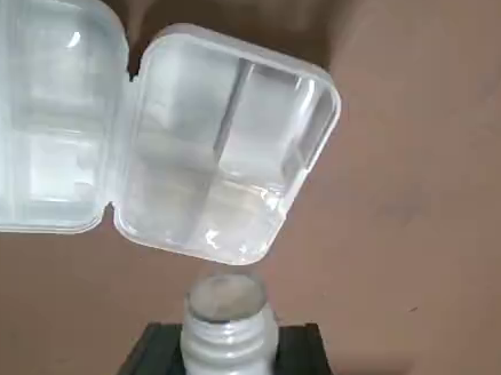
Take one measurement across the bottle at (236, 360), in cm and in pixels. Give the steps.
True size: about 2.5 cm
Opposite edges: (183, 360), (273, 360)
Size in pixels = 273 - 183 = 90 px
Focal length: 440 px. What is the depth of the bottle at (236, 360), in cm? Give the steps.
Depth = focal length * true size / size in pixels = 440 * 2.5 / 90 = 12.2 cm
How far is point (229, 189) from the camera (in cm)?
19.6
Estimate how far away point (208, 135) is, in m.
0.181
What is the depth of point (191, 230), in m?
0.212
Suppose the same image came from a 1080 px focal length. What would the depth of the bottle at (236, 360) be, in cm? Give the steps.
Depth = focal length * true size / size in pixels = 1080 * 2.5 / 90 = 30.0 cm
